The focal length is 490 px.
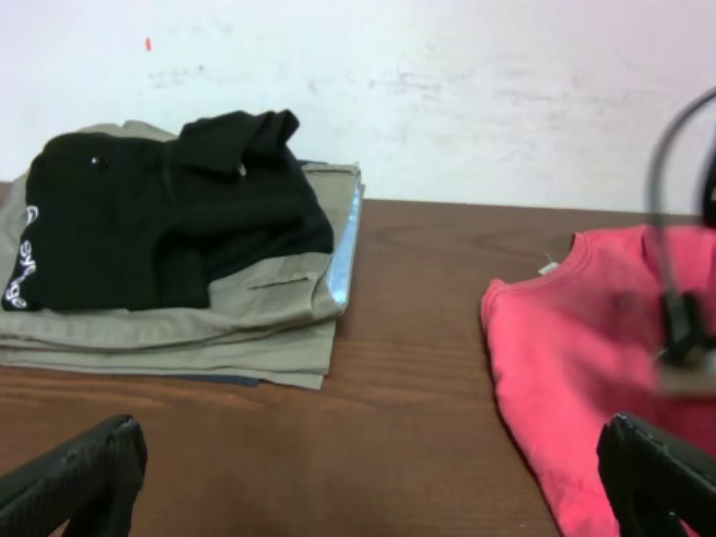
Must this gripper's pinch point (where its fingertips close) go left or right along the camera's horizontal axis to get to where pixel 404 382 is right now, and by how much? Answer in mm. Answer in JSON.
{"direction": "right", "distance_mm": 31}

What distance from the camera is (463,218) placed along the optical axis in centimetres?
57.7

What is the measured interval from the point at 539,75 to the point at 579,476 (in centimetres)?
43.1

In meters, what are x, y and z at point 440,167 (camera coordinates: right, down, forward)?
(0.100, -0.122, 0.584)

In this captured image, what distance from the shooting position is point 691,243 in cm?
50.0

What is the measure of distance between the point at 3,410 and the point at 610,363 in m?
0.414

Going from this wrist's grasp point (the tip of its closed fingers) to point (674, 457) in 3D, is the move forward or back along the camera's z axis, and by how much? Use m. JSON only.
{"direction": "back", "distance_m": 0.023}

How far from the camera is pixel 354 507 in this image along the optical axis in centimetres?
25.9

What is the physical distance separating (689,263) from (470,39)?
1.067ft

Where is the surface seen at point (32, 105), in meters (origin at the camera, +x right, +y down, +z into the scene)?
(-0.355, -0.178, 0.535)

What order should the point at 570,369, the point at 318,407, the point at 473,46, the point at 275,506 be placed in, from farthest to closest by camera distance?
the point at 473,46
the point at 570,369
the point at 318,407
the point at 275,506

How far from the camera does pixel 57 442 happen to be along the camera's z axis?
11.21 inches

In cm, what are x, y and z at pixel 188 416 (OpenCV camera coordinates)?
(-10.6, 9.3, 30.5)

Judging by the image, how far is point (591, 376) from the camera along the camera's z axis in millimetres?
345

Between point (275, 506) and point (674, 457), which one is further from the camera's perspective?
point (275, 506)

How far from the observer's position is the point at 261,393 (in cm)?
32.5

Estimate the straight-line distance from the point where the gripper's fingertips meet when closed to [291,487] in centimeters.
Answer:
19.7

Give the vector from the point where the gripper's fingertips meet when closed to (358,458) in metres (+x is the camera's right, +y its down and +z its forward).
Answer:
(-0.002, 0.078, 0.190)

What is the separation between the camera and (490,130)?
56.1cm

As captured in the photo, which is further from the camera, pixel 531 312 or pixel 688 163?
pixel 688 163

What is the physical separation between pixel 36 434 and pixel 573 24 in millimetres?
590

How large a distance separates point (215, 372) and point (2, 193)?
41.6 cm

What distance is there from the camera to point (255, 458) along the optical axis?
0.927ft

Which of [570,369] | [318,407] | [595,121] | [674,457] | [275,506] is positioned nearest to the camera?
[674,457]

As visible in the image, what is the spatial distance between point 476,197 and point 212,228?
37.0cm

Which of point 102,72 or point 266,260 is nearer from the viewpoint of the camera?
point 266,260

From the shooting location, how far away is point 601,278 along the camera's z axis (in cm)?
46.2
